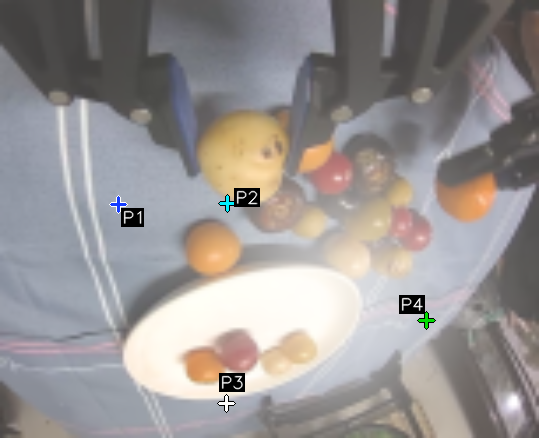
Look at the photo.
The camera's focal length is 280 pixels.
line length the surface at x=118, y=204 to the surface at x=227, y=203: 7.3cm.
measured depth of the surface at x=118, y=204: 15.7cm.
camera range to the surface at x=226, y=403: 41.2cm.
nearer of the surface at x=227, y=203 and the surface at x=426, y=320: The surface at x=227, y=203.
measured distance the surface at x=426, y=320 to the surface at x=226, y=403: 43.4cm.
